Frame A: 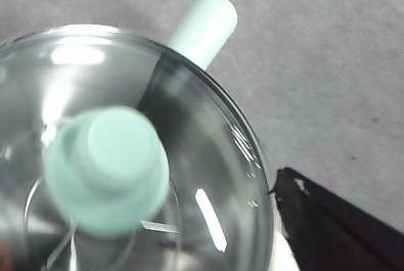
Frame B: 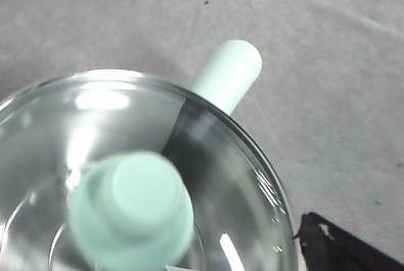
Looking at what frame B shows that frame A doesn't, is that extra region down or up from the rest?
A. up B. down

A.

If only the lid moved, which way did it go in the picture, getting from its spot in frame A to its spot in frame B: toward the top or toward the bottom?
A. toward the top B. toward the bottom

B.

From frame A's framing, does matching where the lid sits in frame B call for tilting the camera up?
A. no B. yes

B.

